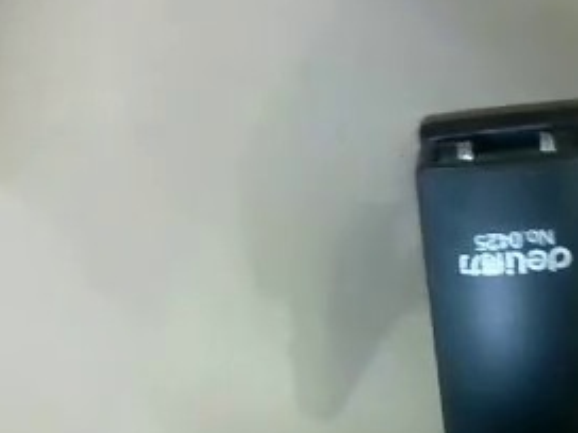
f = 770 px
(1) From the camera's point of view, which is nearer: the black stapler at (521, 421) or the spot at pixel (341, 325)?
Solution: the black stapler at (521, 421)
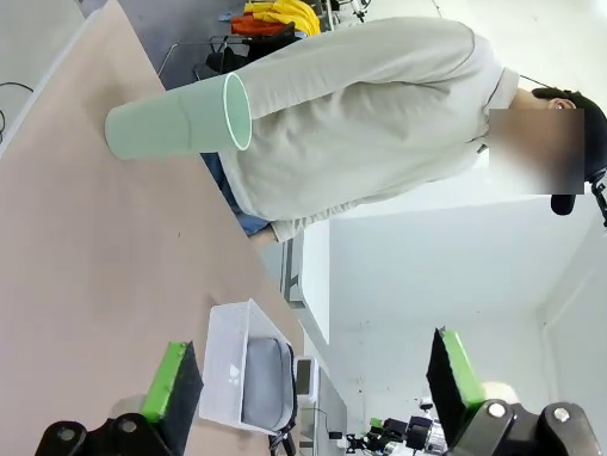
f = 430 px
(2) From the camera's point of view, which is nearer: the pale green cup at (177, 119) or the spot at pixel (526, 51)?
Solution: the pale green cup at (177, 119)
